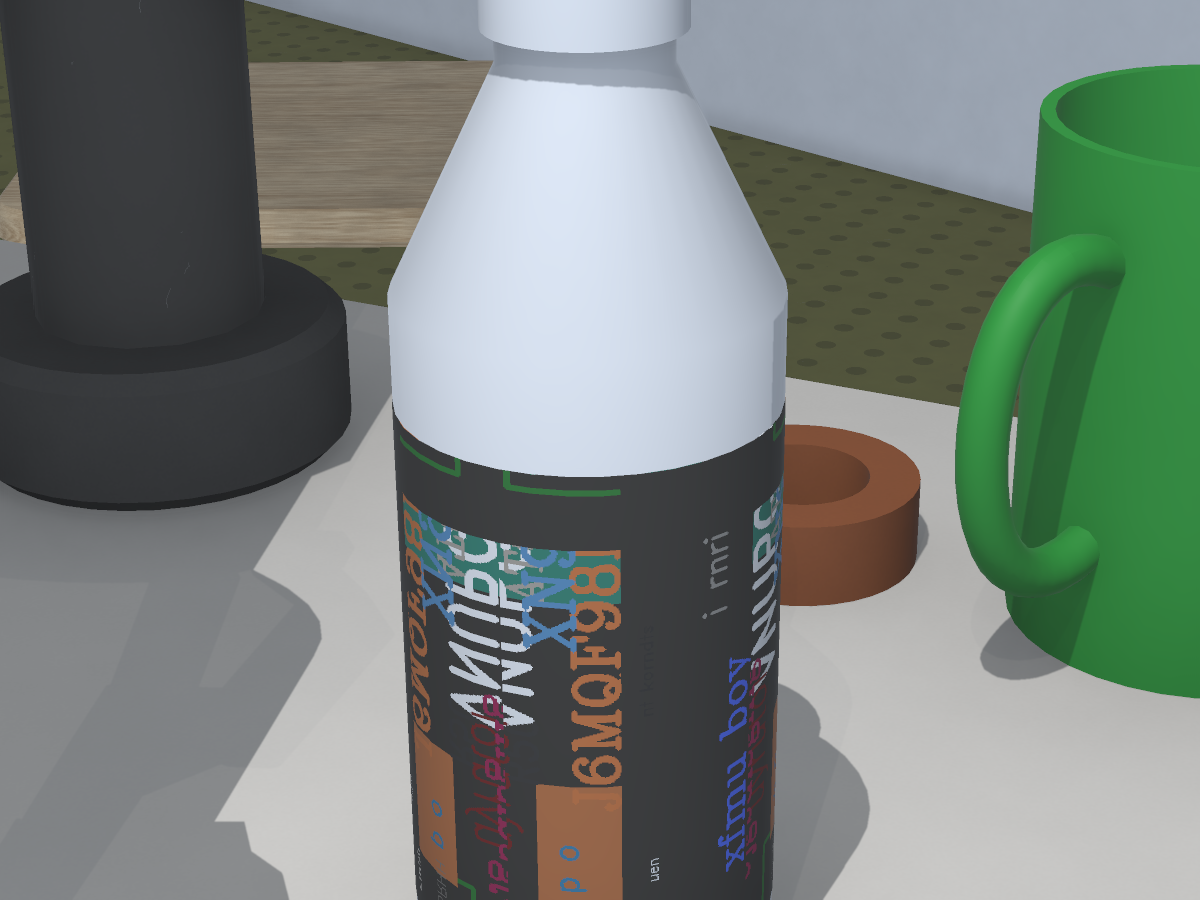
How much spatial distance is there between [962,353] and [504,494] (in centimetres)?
236.6

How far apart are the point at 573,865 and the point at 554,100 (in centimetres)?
11.5

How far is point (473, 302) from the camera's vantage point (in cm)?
32.3

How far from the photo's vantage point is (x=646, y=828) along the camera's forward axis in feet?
1.152

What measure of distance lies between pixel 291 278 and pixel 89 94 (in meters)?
0.085

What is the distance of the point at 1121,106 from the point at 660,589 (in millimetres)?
207

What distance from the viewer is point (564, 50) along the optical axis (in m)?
0.315

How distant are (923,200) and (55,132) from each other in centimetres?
269.1

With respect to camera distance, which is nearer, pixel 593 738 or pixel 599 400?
pixel 599 400

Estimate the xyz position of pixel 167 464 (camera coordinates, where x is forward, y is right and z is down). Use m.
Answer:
(0.544, -0.101, 0.003)

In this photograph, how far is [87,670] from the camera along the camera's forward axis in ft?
1.585

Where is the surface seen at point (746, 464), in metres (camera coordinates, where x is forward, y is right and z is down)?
(0.336, 0.021, 0.002)

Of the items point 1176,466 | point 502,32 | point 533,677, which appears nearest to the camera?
point 502,32

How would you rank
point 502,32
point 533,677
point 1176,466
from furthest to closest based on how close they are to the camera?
point 1176,466 → point 533,677 → point 502,32

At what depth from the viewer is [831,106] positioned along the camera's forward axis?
3.296 meters

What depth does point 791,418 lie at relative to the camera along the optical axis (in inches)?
23.54

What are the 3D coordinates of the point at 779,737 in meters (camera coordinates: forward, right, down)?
(0.457, 0.035, 0.056)

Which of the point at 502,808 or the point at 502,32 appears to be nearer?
the point at 502,32

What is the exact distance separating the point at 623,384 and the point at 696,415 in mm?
13

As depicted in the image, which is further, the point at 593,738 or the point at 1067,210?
the point at 1067,210

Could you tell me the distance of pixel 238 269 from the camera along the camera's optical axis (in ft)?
1.837

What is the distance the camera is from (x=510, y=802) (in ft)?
1.151

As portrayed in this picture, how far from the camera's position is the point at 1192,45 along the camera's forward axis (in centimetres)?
285.2
